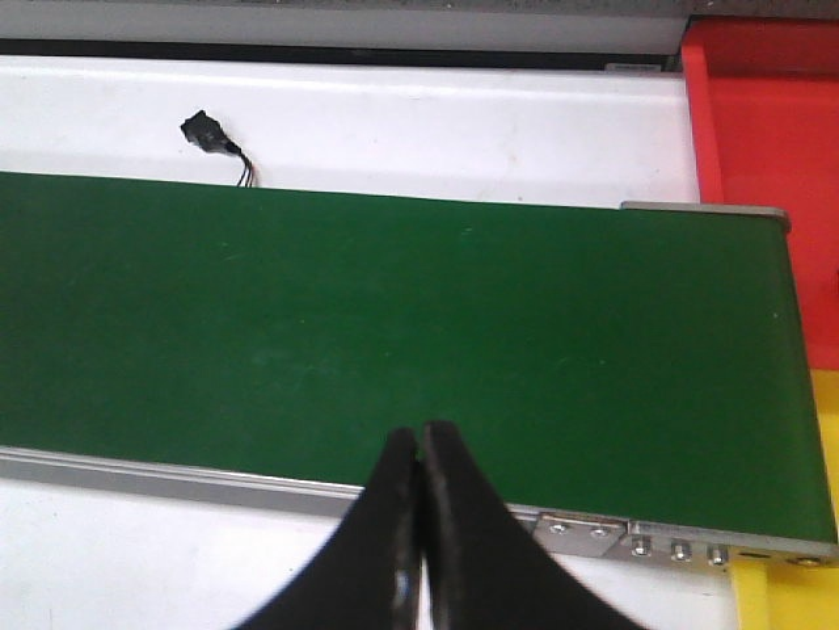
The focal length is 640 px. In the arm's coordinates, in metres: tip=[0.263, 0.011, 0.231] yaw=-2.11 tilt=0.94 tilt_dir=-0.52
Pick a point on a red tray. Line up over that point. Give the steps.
Red tray: at (762, 75)
Where the gripper would land: (444, 606)
Offset right in the image ≈ 0.225 m
Offset up in the image ≈ 0.327 m
Image right, in the arm's axes = (cos(yaw), sin(yaw)) = (cos(-2.11), sin(-2.11)) = (-0.513, -0.858)
Image up, in the arm's axes = (-sin(yaw), cos(yaw)) = (0.858, -0.513)
Move = offset right × image right + offset up × image up = 0.225 × (-0.513, -0.858) + 0.327 × (0.858, -0.513) = (0.165, -0.361) m
Target = tip + move = (0.263, 0.011) + (0.165, -0.361) = (0.428, -0.350) m
Distance to move = √(0.165² + (-0.361)²) = 0.397 m
Lined up already (within 0.02 m)? 0.397 ≥ 0.02, so no
